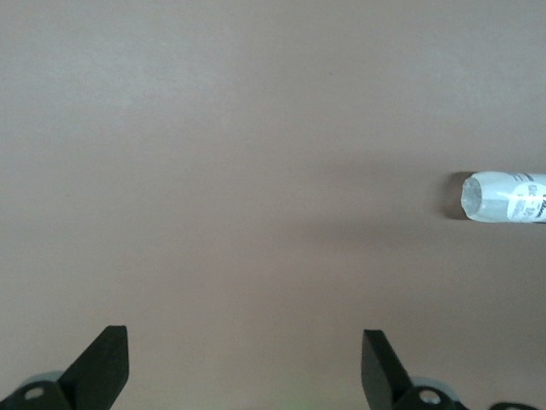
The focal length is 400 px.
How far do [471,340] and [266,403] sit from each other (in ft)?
1.222

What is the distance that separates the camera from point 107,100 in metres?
0.579

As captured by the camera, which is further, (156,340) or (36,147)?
(156,340)

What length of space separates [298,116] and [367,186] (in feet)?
0.501

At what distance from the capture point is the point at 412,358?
688mm

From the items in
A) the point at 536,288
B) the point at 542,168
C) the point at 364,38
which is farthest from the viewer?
the point at 536,288

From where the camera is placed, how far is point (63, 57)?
22.18 inches

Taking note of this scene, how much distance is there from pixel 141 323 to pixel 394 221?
1.465 ft

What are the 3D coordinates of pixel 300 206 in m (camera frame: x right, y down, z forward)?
(0.042, 0.002, 0.623)

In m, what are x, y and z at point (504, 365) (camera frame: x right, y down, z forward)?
(0.406, 0.281, 0.697)

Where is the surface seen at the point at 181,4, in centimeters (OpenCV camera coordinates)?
(-12.9, -28.1, 55.3)

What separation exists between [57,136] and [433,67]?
1.858ft

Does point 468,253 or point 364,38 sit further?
point 468,253

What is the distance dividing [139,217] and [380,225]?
1.246ft

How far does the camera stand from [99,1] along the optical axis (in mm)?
549

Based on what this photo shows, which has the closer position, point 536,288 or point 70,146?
point 70,146

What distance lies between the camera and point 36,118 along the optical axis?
58.1cm

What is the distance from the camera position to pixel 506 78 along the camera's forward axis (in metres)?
0.589

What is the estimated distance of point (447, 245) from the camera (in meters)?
0.645

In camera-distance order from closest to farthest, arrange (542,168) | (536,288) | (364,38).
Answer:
1. (364,38)
2. (542,168)
3. (536,288)

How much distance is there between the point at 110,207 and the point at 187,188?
0.407ft

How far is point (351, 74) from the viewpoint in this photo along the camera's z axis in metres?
0.581

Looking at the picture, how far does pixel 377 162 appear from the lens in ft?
2.007
